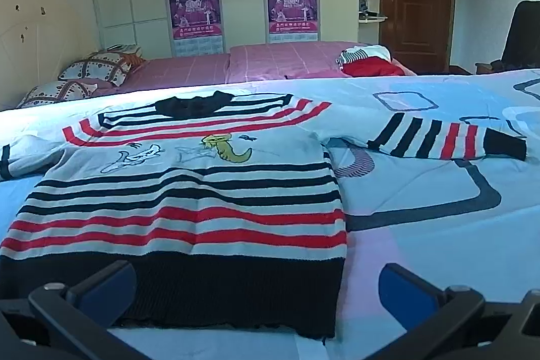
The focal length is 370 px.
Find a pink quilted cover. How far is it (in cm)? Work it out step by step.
Pixel: (292, 58)
Edges: (229, 64), (335, 59)
Span in the image = sqrt((335 - 229)^2 + (64 - 59)^2) = 106 px
Actual span: about 58.6 cm
Depth = focal length * actual span / span in the image = 370 * 58.6 / 106 = 204.5 cm
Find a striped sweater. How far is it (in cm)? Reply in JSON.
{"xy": [217, 192], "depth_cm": 46.9}
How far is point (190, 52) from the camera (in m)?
2.870
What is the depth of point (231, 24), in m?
2.798
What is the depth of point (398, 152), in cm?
55.7
